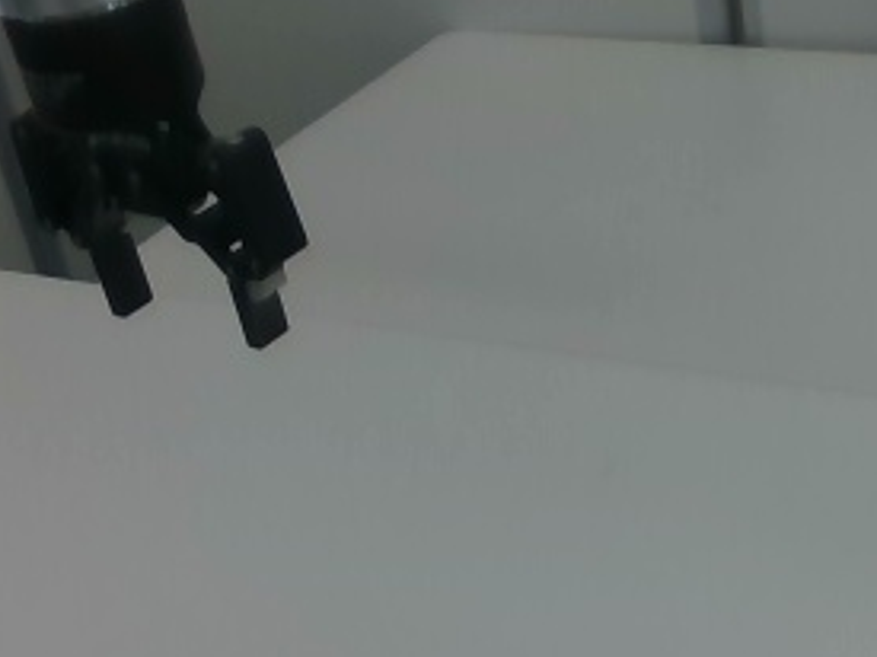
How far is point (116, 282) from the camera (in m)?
0.936
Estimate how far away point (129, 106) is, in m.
0.830
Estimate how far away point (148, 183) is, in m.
0.857
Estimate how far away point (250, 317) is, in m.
0.887
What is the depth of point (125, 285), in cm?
94.2
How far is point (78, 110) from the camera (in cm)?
82.8
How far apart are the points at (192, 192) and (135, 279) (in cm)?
9.9
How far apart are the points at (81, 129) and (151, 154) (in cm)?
3.4
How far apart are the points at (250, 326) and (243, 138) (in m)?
0.092
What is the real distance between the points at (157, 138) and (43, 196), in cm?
10.3
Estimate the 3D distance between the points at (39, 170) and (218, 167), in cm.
12.7
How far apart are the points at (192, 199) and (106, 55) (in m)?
0.080
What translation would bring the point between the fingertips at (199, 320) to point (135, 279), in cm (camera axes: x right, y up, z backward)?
-3.6, 2.2, -1.8
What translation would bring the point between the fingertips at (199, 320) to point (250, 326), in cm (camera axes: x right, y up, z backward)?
3.3, -0.6, 3.9
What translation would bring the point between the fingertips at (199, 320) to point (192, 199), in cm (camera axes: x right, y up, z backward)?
1.1, 5.0, 5.7
